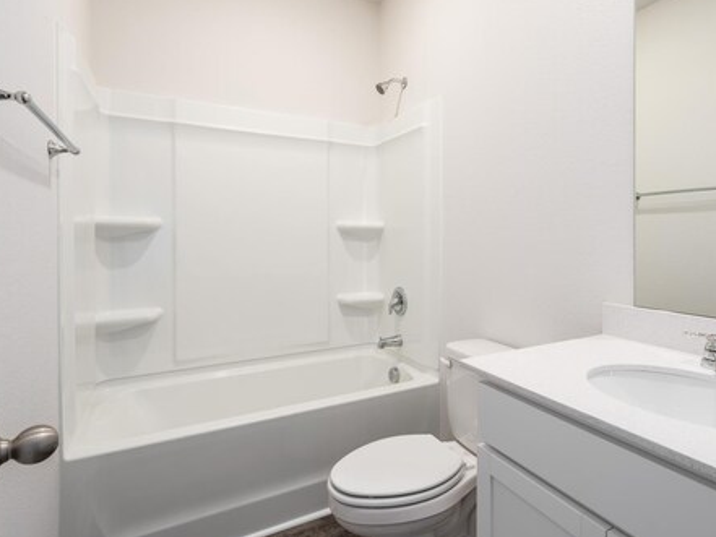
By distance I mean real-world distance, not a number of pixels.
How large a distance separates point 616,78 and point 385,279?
1.71 metres

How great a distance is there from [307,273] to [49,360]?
131 centimetres

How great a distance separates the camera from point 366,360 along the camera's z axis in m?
2.59

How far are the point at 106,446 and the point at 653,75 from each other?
216cm

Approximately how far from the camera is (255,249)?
2.45 meters

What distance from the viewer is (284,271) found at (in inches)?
99.1

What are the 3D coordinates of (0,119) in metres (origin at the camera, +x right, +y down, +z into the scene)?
(-0.80, -0.35, 1.08)

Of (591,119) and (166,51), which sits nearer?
(591,119)

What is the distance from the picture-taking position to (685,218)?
1.04m

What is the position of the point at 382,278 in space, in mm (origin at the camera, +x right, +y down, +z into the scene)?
(180, 60, 2668)

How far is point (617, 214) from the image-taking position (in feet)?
3.91

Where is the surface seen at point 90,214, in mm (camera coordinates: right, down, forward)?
(-1147, -240, 2026)

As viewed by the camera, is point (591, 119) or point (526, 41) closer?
point (591, 119)

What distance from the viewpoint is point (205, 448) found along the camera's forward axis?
168cm

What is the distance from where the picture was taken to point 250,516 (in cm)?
176

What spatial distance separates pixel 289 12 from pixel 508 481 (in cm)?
267

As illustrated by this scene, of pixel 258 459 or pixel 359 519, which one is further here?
pixel 258 459

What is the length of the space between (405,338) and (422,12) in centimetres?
182

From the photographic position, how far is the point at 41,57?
1360 millimetres

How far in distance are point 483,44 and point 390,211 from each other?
107cm

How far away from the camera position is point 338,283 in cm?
265

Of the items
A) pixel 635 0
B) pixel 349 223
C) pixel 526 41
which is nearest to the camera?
pixel 635 0

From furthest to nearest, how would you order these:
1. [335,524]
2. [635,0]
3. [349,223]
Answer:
[349,223], [335,524], [635,0]
